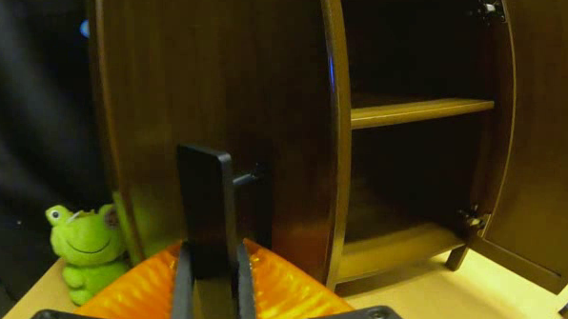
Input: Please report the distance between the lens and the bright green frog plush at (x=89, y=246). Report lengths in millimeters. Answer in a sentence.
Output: Seen from the camera, the bright green frog plush at (x=89, y=246) lies at a depth of 432mm.
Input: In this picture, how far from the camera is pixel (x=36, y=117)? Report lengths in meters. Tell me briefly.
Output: Measured from the camera, pixel (x=36, y=117) is 0.618m away.
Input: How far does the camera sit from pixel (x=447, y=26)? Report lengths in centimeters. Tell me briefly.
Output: Along the camera's viewing axis, pixel (x=447, y=26) is 45.5cm out.
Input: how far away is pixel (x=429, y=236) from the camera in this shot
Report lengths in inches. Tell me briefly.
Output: In this image, the depth of pixel (x=429, y=236) is roughly 21.6in.
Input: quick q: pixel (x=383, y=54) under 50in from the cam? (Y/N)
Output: Y
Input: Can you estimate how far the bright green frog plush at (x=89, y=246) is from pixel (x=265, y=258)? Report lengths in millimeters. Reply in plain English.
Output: Straight-line distance, pixel (x=265, y=258) to the bright green frog plush at (x=89, y=246): 462mm.
